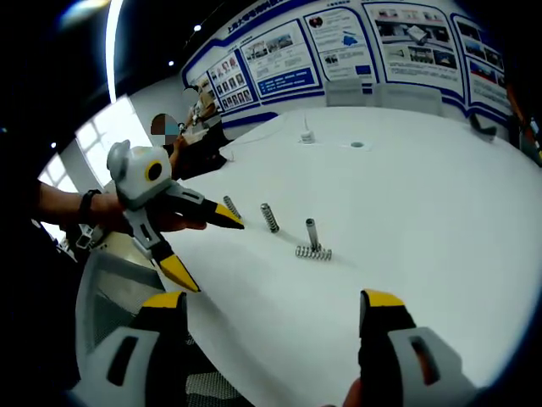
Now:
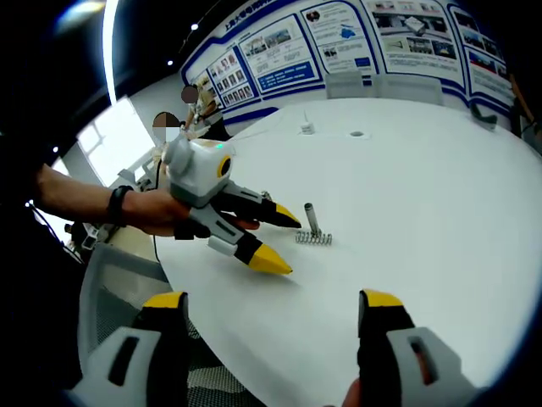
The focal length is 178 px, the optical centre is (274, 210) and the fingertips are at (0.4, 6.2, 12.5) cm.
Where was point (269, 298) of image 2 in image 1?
[267, 306]
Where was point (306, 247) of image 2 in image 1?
[305, 261]
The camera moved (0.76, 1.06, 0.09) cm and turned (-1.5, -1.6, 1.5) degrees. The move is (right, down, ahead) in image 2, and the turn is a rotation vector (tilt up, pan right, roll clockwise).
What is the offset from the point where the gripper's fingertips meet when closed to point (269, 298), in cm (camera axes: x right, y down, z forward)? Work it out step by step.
Match in image 1: (267, 306)
Lens distortion: small
With the camera's turn undone = (267, 306) rotated by (1.5, 1.6, -1.5) degrees = (274, 300)
Disparity in x = 274 - 269 = 5 px, too small to triangulate
Depth ≈ 21.0 cm
Right of the camera ≈ -0.6 cm
Down from the camera ≈ 11.3 cm
From the fingertips = (right, down, depth) - fingertips = (-0.6, 11.3, 21.0) - (0.4, 6.2, 12.5) = (-1.0, 5.1, 8.5) cm
Is that point where the fingertips would close? no
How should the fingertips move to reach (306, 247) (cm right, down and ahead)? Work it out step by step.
Match in image 1: (305, 261)
Lens distortion: small
With the camera's turn undone = (305, 261) rotated by (1.5, 1.6, -1.5) degrees = (311, 255)
Disparity in y = 255 - 247 = 8 px, too small to triangulate
Depth ≈ 25.0 cm
Right of the camera = (x - centre x) · depth / focal length = (306 - 274) · 25.0 / 178 = 4.5 cm
Down from the camera = (y - centre y) · depth / focal length = (247 - 210) · 25.0 / 178 = 5.2 cm
From the fingertips = (right, down, depth) - fingertips = (4.5, 5.2, 25.0) - (0.4, 6.2, 12.5) = (4.1, -1.0, 12.5) cm
Is that point where the fingertips would close? no
